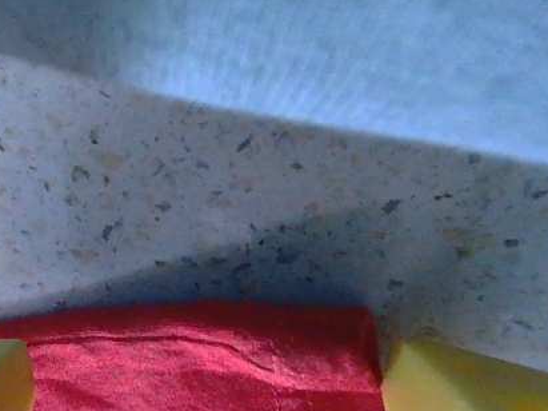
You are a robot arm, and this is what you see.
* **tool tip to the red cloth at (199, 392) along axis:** 0.7 centimetres
